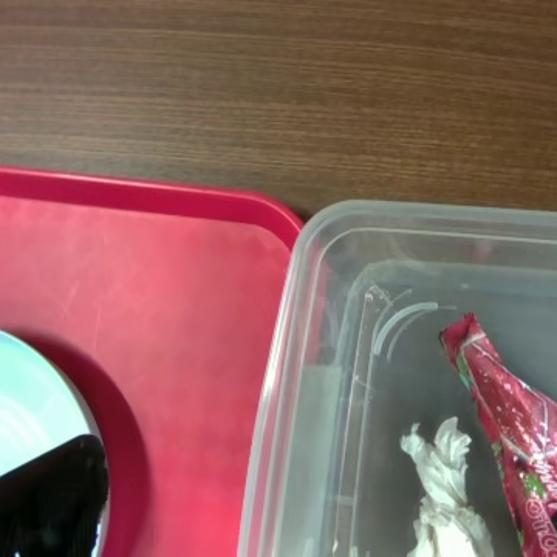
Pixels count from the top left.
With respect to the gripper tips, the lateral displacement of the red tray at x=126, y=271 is 0.12 metres to the left.
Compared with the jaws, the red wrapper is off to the right.
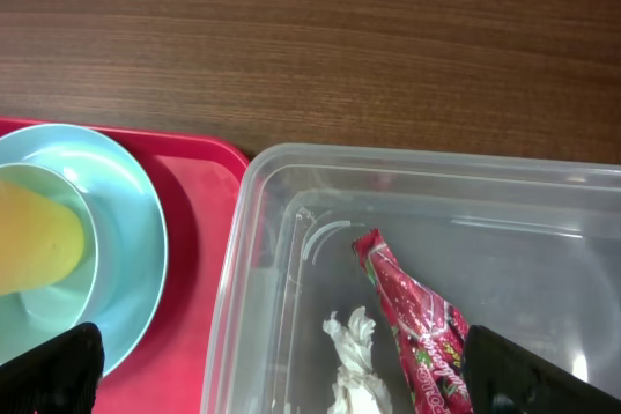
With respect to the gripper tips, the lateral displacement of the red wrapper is 0.08 metres to the right.
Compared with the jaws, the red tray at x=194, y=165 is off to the left.
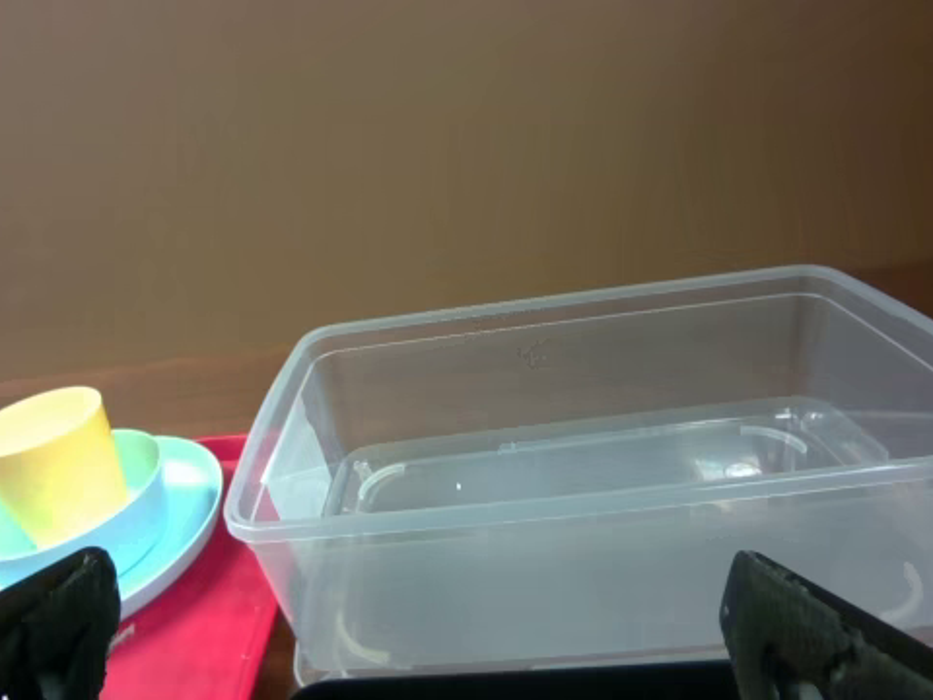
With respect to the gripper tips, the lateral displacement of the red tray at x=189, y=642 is 0.12 metres to the left.
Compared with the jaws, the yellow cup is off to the left.
